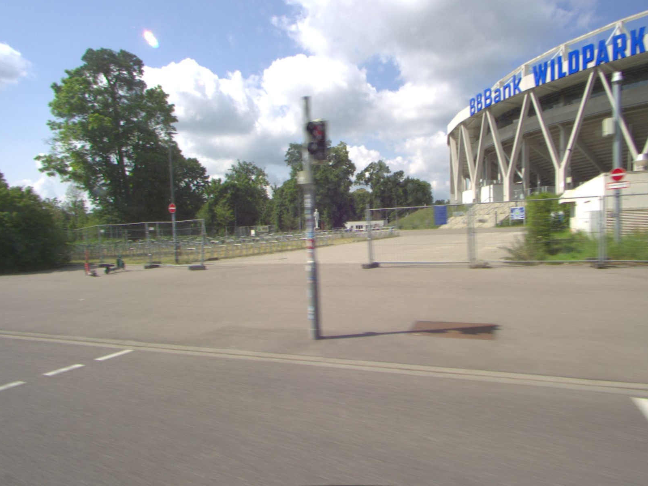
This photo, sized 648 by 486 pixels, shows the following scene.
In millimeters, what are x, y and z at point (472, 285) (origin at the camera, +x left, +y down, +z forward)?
(-3693, 1012, 9656)

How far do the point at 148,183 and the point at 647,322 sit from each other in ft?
154

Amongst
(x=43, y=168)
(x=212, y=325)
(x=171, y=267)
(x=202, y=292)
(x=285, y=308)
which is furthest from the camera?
(x=43, y=168)

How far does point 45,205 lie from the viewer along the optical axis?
18997 mm

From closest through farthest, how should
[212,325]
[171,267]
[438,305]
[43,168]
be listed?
[212,325] → [438,305] → [171,267] → [43,168]

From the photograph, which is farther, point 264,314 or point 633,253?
point 633,253

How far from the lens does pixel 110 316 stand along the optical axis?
8.50 m

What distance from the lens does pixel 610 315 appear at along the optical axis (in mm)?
6302

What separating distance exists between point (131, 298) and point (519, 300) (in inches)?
372

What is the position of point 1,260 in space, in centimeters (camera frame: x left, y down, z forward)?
(1460, 76, 1892)

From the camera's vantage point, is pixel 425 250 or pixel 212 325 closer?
pixel 212 325

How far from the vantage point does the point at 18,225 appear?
20.0 metres

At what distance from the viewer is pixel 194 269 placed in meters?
16.5

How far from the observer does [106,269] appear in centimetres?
1655

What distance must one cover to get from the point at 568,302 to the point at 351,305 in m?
4.19

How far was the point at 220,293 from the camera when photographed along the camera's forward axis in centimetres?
1059

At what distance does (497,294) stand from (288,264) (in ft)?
33.5

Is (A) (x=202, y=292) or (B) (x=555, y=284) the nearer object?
(B) (x=555, y=284)

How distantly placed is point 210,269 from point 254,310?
9052 millimetres

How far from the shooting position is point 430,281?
35.1ft

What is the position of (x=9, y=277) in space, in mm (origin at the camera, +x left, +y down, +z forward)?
(12708, 1363, 16857)

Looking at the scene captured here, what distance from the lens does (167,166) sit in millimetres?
47140

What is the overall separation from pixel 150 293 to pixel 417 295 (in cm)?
743
